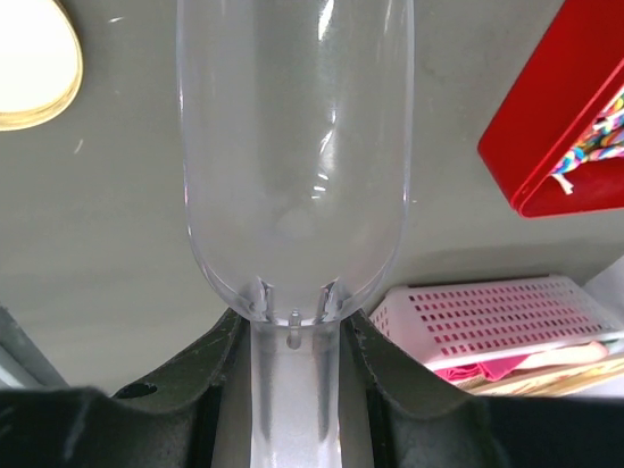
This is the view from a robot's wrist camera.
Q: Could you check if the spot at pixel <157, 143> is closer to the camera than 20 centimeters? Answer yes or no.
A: no
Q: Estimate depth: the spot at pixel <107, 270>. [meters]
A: 0.340 meters
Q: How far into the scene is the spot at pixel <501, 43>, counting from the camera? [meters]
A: 0.254 meters
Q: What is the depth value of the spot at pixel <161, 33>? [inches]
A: 7.9 inches
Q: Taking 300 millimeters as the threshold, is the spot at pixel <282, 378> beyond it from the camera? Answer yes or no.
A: no
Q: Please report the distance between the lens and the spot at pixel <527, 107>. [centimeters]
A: 27.3 centimeters
